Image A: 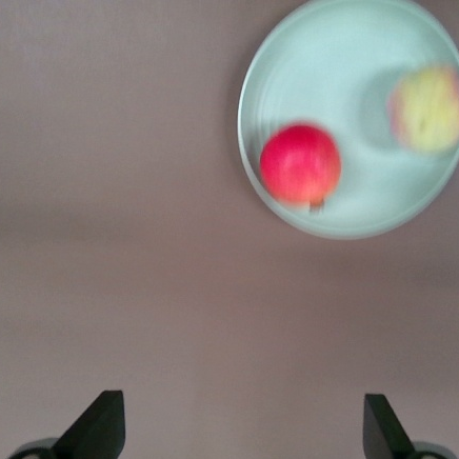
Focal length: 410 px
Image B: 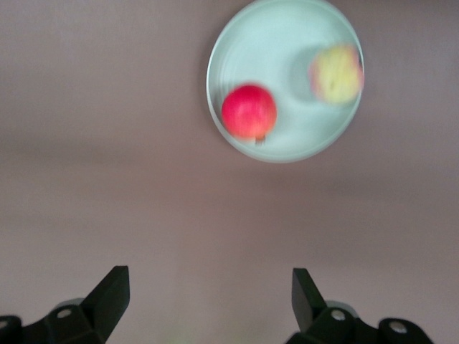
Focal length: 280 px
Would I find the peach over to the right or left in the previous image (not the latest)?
right
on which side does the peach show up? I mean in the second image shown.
right
